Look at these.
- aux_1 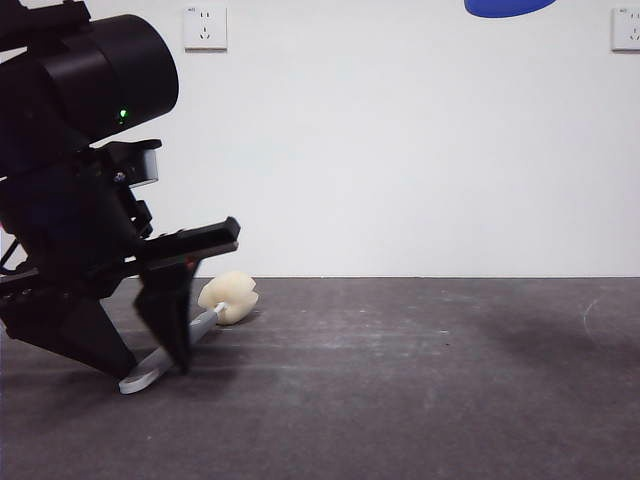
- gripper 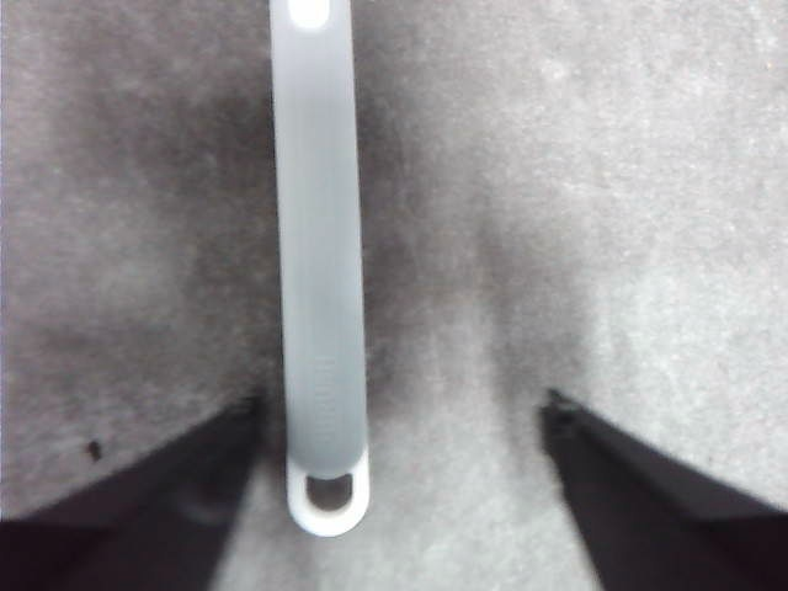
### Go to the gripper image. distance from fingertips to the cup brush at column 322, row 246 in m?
Distance from the fingertips to the cup brush at column 322, row 246: 0.043 m.

